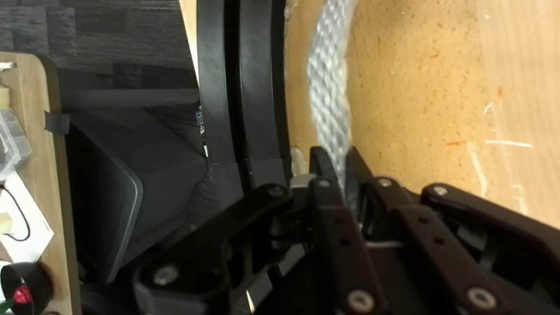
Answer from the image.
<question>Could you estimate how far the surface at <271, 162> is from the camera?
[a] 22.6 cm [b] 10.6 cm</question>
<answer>a</answer>
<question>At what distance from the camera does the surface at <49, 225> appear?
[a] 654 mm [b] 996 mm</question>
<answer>a</answer>
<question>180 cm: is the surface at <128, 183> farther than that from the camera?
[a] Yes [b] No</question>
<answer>b</answer>
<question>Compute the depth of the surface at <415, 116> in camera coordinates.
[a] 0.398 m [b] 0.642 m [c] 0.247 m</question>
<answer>c</answer>
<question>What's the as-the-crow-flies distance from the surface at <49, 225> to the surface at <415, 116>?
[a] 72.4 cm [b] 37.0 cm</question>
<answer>a</answer>
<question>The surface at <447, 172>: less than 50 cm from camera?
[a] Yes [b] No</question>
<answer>a</answer>
